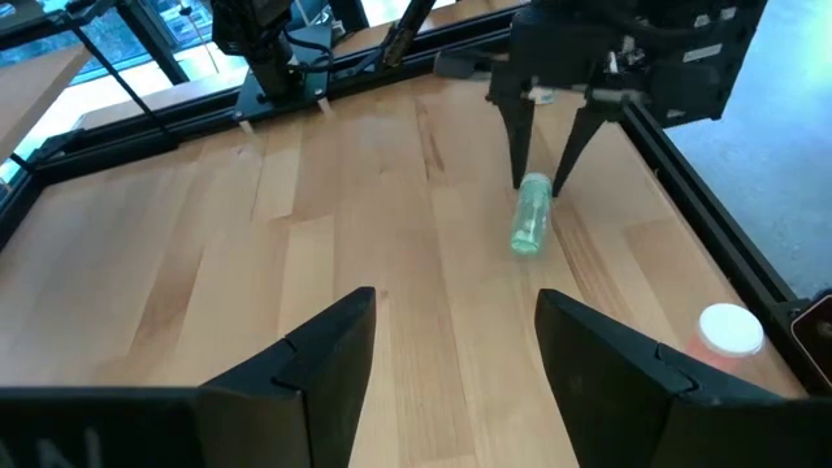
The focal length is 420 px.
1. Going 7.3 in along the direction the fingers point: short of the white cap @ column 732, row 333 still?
No.
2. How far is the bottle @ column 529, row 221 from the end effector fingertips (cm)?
About 23.0 cm.
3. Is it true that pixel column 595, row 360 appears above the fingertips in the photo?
No.
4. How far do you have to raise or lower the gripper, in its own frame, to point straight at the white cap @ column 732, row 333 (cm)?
Down 5.8 cm.
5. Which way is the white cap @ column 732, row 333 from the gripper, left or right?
Right.
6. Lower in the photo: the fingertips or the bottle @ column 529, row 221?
The fingertips.
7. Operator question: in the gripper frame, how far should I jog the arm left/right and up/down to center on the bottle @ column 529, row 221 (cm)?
Right 7.4 cm and down 4.4 cm.
